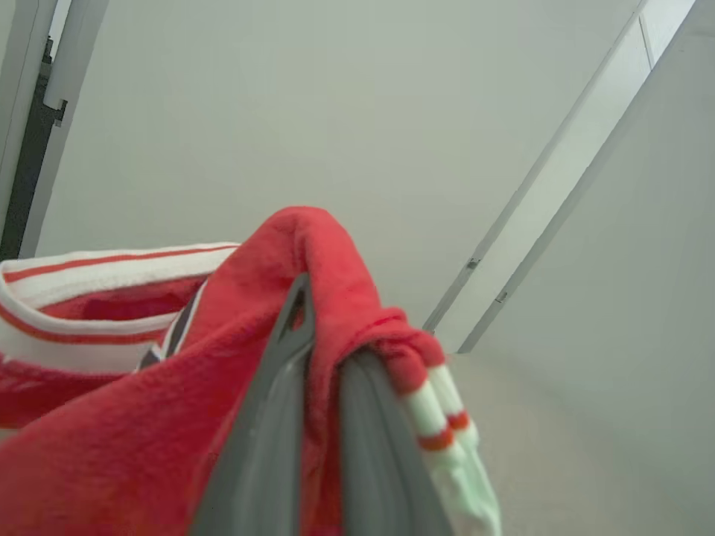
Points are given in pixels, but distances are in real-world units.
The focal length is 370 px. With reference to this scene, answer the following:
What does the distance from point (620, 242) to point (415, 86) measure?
0.56 m

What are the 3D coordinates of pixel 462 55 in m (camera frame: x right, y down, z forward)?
(0.201, -0.408, 0.708)

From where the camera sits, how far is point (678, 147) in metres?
0.77

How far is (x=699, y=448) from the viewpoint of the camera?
0.68 meters

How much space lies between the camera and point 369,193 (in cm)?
75.9

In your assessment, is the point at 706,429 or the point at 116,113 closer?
the point at 116,113

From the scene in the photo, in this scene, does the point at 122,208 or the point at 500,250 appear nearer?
the point at 122,208

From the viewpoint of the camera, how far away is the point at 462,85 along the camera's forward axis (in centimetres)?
74.8

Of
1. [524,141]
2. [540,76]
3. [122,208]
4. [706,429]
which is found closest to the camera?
[122,208]

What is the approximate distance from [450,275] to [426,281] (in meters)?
0.10

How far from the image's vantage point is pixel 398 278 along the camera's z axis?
978 mm

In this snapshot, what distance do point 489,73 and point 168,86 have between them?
0.63 metres

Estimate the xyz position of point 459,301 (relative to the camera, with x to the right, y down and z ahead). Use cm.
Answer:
(30.2, 9.9, 112.2)

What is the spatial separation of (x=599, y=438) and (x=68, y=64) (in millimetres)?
1091

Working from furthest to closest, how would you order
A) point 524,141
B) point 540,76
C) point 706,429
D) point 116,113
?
point 524,141 → point 540,76 → point 706,429 → point 116,113

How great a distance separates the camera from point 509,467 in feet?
1.61

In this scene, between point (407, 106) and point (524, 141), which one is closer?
point (407, 106)

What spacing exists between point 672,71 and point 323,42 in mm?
758

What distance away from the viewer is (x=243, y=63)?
49.2 centimetres

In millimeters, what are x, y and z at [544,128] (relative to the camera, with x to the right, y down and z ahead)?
(491, -370, 998)

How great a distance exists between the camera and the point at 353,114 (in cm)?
63.9

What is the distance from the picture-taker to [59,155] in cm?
41.8

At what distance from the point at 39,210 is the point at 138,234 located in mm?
127
